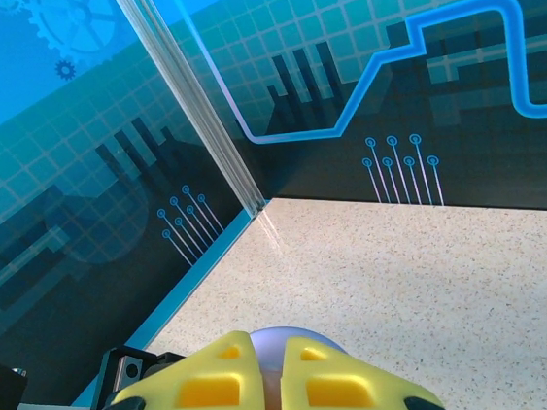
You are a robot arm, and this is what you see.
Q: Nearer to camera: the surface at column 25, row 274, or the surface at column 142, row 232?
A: surface at column 25, row 274
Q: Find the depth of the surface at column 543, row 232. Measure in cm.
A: 49.5
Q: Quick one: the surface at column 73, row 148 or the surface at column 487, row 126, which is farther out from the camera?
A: surface at column 73, row 148
